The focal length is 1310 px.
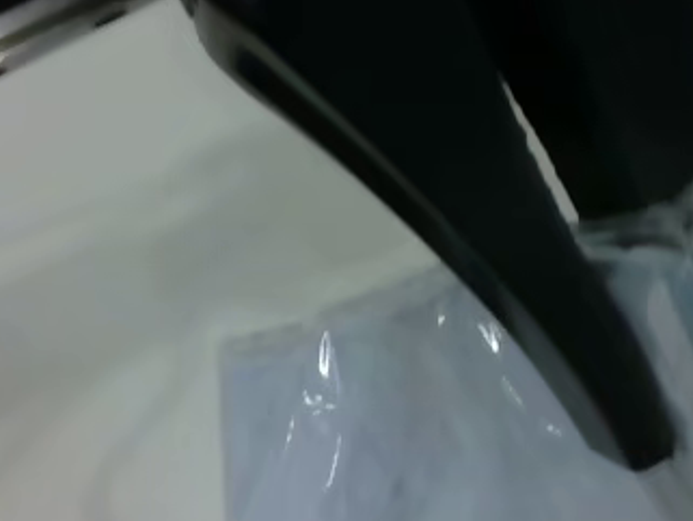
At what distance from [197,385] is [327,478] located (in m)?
0.05

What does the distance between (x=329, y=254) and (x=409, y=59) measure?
0.22m

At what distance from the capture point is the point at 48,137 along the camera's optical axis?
1.358 feet

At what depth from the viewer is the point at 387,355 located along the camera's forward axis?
325mm

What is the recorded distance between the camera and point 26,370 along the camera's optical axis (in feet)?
1.20

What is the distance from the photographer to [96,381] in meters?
0.35

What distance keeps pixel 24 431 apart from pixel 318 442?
87mm

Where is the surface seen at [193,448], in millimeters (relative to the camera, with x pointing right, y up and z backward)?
(-39, -48, -332)

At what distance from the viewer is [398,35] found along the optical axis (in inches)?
5.18

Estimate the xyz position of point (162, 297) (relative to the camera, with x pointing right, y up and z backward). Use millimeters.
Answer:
(-51, -10, -362)

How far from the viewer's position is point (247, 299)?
0.35 meters

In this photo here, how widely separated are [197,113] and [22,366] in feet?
0.30

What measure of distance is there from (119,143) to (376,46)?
27.9 centimetres

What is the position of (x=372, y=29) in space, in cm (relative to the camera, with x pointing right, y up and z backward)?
(0.3, 2.3, -13.1)

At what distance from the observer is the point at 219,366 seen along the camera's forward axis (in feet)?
1.12

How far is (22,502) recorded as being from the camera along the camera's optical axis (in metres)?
0.34

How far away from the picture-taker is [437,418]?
1.024 ft
